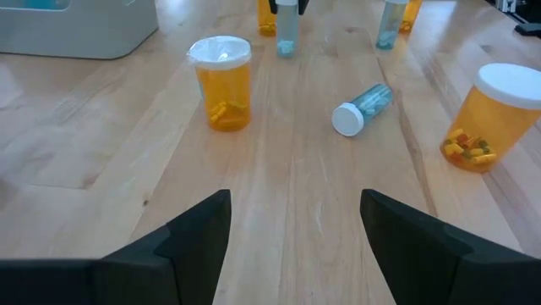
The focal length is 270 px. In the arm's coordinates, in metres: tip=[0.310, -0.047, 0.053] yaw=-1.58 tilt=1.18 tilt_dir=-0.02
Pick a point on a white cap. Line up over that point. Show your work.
White cap: at (348, 119)
Going straight down, the gripper lands at: (288, 272)
Gap right in the image ≈ 0.052 m
Gap up in the image ≈ 0.113 m
Image right, in the arm's axes = (cos(yaw), sin(yaw)) = (cos(-1.58), sin(-1.58)) = (-0.009, -1.000)
Image up, in the arm's axes = (-sin(yaw), cos(yaw)) = (1.000, -0.009)
Move = gap right × image right + gap up × image up = 0.052 × (-0.009, -1.000) + 0.113 × (1.000, -0.009) = (0.113, -0.053) m
Target = tip + move = (0.310, -0.047) + (0.113, -0.053) = (0.423, -0.100) m
Length of the move = √(0.113² + (-0.053)²) = 0.125 m
Lined up to begin with (within 0.02 m)? 0.125 ≥ 0.02, so no
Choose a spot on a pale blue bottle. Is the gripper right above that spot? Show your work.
Pale blue bottle: at (395, 12)
Going straight down, the gripper lands at: (288, 272)
Gap right in the image ≈ 0.134 m
Gap up in the image ≈ 0.281 m
Image right, in the arm's axes = (cos(yaw), sin(yaw)) = (cos(-1.58), sin(-1.58)) = (-0.009, -1.000)
Image up, in the arm's axes = (-sin(yaw), cos(yaw)) = (1.000, -0.009)
Move = gap right × image right + gap up × image up = 0.134 × (-0.009, -1.000) + 0.281 × (1.000, -0.009) = (0.280, -0.137) m
Target = tip + move = (0.310, -0.047) + (0.280, -0.137) = (0.590, -0.184) m
Length of the move = √(0.280² + (-0.137)²) = 0.312 m
Lined up (within 0.02 m)? 0.312 ≥ 0.02, so no
